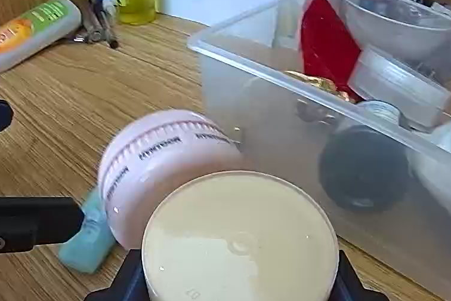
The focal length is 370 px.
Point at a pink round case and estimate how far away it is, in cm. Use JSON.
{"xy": [156, 165], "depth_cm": 12.4}
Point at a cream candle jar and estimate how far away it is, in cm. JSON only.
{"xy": [240, 279], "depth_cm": 9.0}
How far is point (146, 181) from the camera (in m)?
0.124
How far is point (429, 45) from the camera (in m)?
0.232
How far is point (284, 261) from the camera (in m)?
0.094
